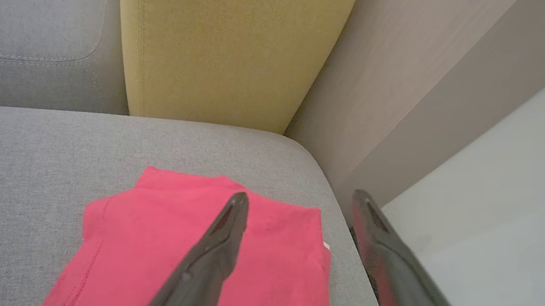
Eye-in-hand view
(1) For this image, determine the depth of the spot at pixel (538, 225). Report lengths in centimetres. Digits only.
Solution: 31
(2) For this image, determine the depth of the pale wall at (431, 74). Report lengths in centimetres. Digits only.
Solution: 30
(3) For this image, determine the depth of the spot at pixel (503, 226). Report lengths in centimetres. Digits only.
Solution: 35
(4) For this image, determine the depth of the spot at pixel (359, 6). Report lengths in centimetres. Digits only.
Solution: 41
